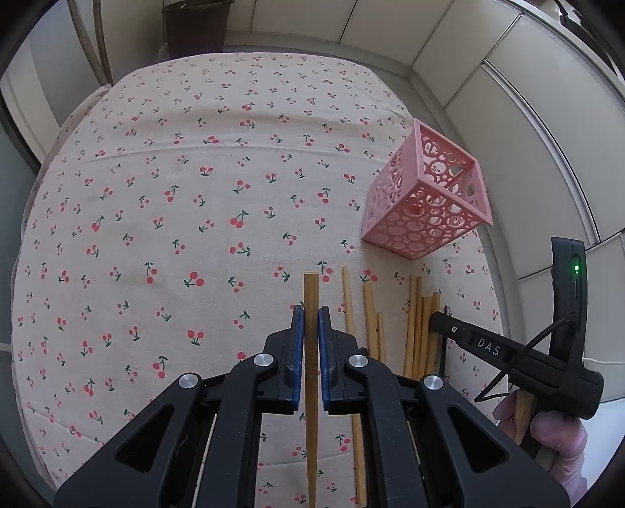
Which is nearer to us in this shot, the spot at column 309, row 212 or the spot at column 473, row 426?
spot at column 473, row 426
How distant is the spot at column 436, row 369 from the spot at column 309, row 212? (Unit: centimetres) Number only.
20.2
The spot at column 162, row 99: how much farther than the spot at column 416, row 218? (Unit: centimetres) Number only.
4.9
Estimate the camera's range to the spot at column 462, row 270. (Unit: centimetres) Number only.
25.1
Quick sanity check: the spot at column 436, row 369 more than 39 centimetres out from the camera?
no
